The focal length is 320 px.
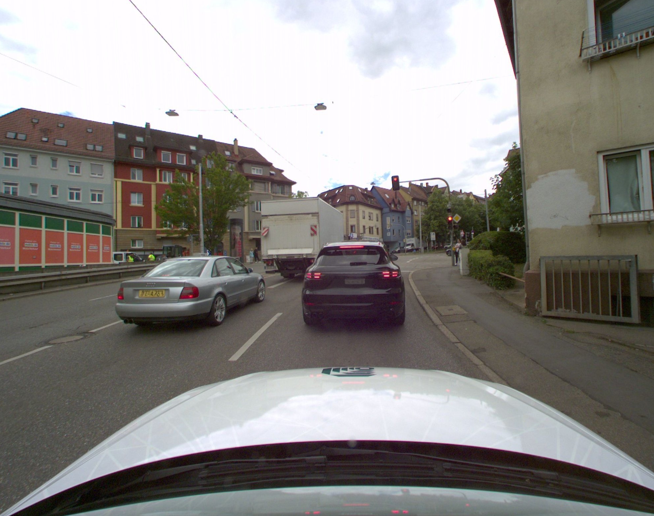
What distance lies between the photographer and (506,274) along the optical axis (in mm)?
7610

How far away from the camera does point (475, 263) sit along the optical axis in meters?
10.6

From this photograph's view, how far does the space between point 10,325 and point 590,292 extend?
11566 mm

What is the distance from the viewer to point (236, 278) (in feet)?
24.9

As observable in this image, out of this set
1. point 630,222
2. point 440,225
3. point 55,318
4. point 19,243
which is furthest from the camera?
point 440,225

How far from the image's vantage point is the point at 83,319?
7.62 metres

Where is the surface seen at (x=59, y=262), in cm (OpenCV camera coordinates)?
(-1262, 16, 1595)

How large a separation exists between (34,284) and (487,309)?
15496 mm

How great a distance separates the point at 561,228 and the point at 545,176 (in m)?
1.02

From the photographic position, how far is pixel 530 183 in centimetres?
608

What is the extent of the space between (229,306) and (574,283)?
6.79m

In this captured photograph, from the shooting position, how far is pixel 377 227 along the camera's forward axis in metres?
64.9

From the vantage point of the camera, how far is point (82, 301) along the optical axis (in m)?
10.2

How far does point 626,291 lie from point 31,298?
16.6m

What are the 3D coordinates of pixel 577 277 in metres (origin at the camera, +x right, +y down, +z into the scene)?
(4.54, 0.35, 5.59)

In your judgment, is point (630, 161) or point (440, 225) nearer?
point (630, 161)

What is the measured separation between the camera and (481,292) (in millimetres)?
8454

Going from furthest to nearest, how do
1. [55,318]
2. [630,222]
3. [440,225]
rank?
[440,225], [55,318], [630,222]

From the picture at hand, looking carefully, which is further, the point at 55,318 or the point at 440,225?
the point at 440,225

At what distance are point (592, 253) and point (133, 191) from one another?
169ft

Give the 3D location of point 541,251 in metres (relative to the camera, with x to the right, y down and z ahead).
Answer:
(4.17, -0.12, 6.00)

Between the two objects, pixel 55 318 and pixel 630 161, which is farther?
pixel 55 318

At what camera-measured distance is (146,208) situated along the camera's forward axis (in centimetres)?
4629
